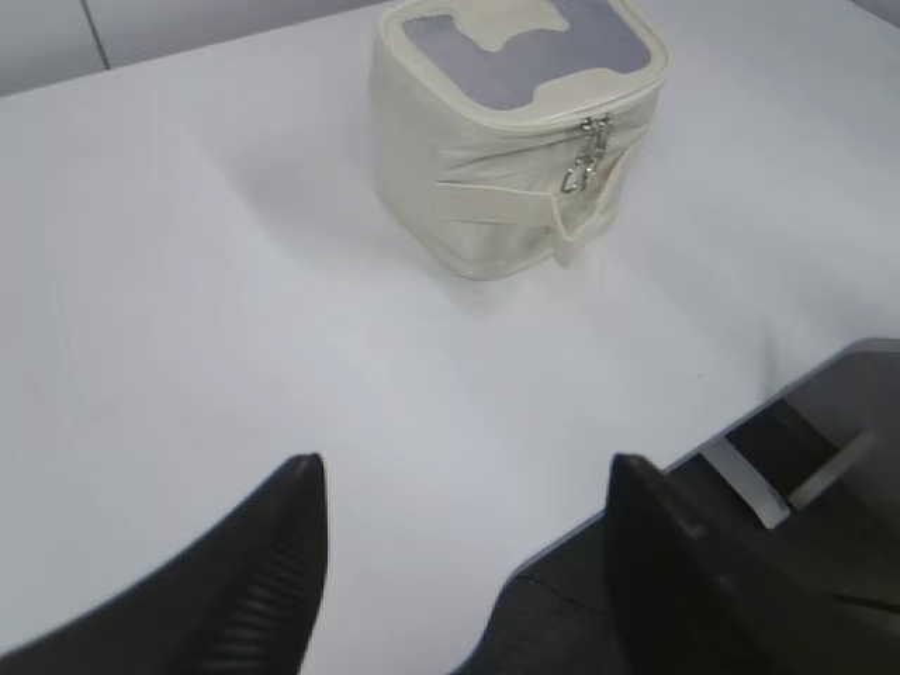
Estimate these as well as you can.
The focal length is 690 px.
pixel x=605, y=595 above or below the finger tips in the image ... below
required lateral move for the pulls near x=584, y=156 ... right
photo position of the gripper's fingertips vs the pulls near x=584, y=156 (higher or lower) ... lower
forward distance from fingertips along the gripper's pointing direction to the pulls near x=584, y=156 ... 13.4 inches
